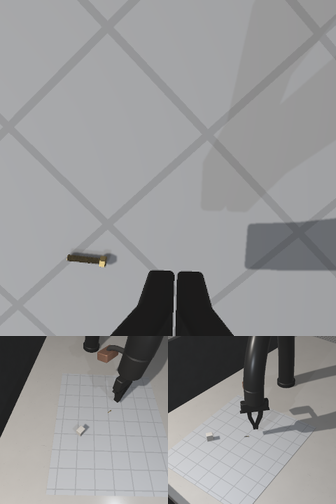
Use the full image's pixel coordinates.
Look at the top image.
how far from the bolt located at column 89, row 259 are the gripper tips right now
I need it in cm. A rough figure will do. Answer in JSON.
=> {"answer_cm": 5}
